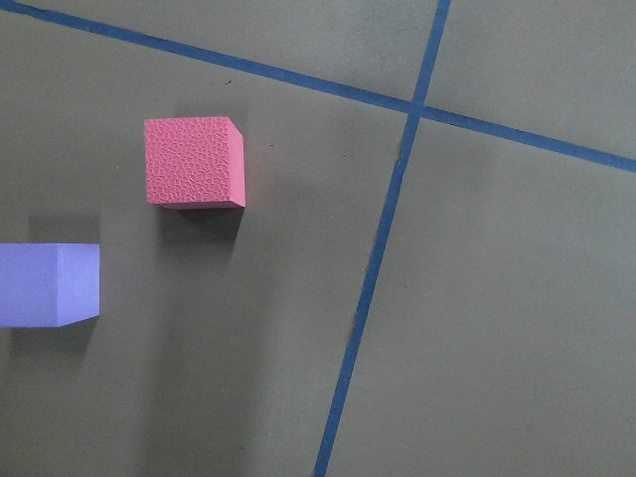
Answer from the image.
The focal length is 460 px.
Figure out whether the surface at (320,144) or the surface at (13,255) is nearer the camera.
the surface at (13,255)
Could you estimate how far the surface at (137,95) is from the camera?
38.8 centimetres
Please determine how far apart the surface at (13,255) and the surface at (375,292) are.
27.1 centimetres
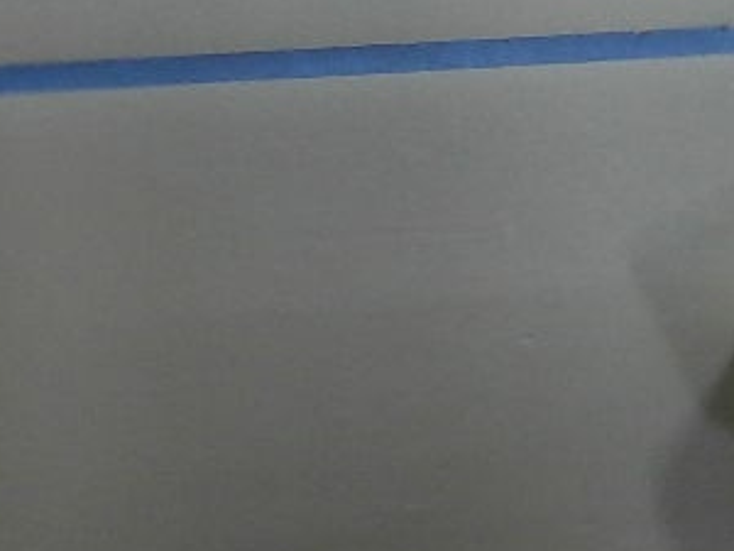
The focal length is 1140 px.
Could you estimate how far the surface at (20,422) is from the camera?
36.9 centimetres
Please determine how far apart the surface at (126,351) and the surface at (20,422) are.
4.0 centimetres
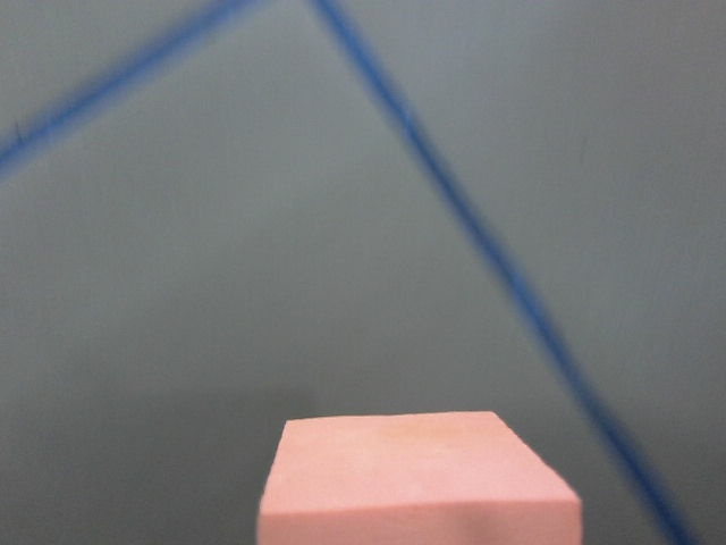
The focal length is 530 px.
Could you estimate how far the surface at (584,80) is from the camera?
27.0 centimetres
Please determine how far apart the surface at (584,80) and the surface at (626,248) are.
8.8 centimetres
